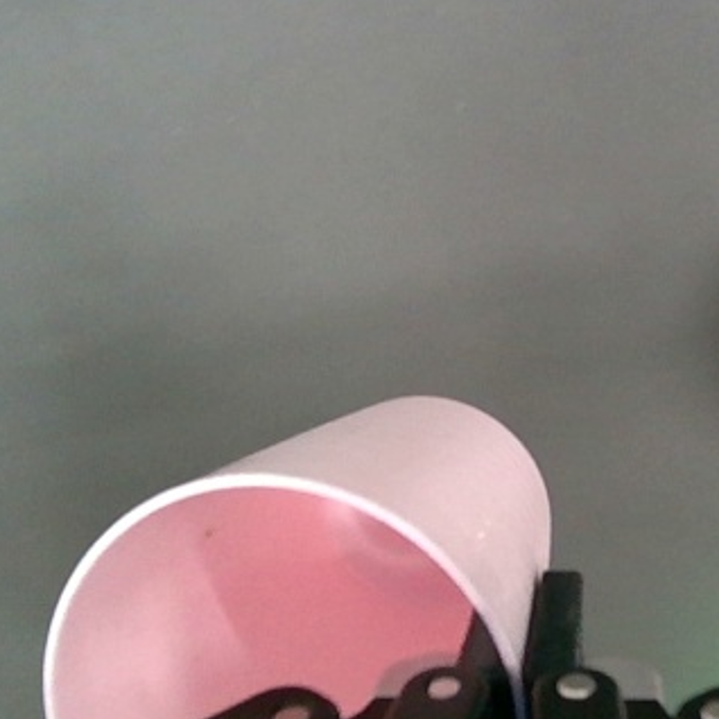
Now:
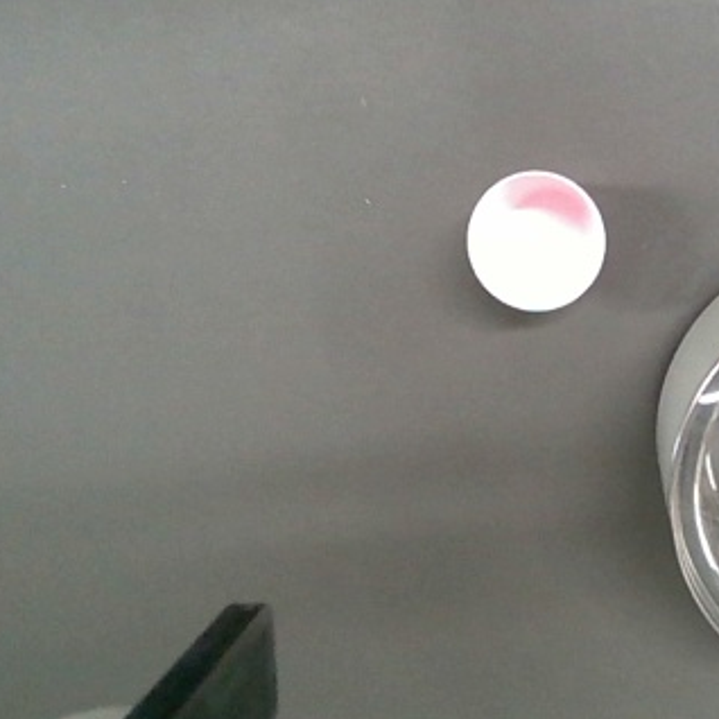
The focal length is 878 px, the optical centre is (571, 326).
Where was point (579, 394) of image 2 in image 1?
[681, 263]
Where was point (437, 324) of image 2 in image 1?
[540, 214]
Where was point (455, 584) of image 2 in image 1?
[585, 444]
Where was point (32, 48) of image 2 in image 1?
[123, 2]
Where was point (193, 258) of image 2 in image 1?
[306, 182]
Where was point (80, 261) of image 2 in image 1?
[204, 198]
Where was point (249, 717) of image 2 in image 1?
on the gripper
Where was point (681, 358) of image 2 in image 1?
out of view
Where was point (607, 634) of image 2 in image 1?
out of view
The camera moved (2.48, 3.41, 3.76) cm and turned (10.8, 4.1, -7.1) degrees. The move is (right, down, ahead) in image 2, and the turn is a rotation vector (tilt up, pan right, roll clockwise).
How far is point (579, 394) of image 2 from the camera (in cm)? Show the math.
Match in image 1: (681, 263)
Lens distortion: small
With the camera's turn undone = (681, 263) rotated by (-10.8, -4.1, 7.1) degrees = (615, 439)
Parallax in y = 439 - 394 = 45 px
Pixels from centre = 439 - 326 = 113 px
Depth = (focal length * move down - pixels from centre * move ahead) / parallax = (878 * 3.41 - 113 * 3.76) / 45 = (2993.98 - 424.88) / 45 = 2569.1 / 45 = 57.1 cm
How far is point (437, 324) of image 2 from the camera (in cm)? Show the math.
Match in image 1: (540, 214)
Lens distortion: small
With the camera's turn undone = (540, 214) rotated by (-10.8, -4.1, 7.1) degrees = (481, 373)
Parallax in y = 373 - 324 = 49 px
Pixels from centre = 373 - 326 = 47 px
Depth = (focal length * move down - pixels from centre * move ahead) / parallax = (878 * 3.41 - 47 * 3.76) / 49 = (2993.98 - 176.72) / 49 = 2817.26 / 49 = 57.5 cm
